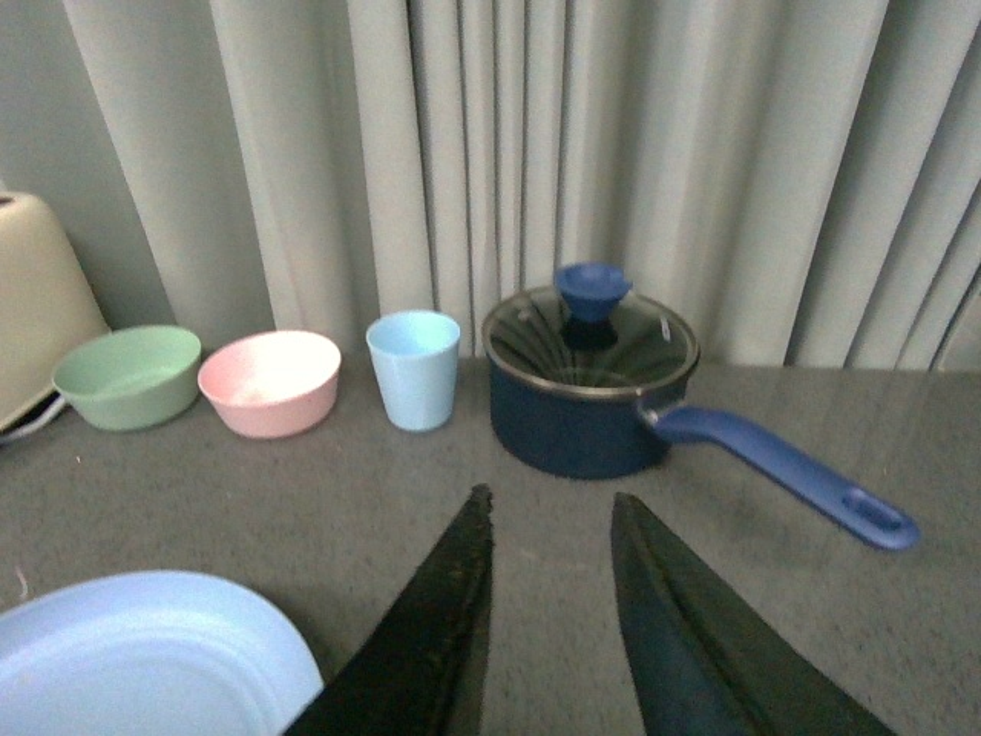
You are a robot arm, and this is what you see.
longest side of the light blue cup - 107 mm
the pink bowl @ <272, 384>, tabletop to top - 44 mm
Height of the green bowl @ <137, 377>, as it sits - 45 mm
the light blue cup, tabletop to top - 81 mm
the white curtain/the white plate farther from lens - The white curtain
